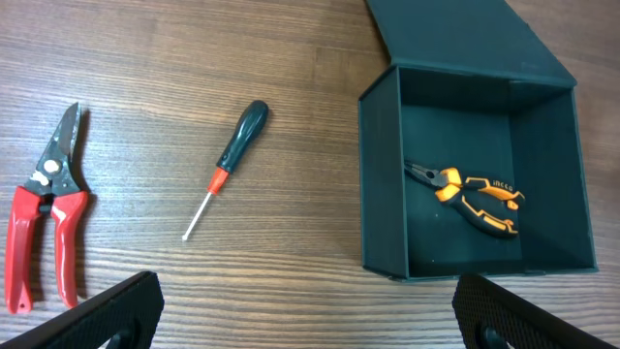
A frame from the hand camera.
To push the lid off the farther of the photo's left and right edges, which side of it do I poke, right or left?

right

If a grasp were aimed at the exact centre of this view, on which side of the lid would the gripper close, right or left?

left

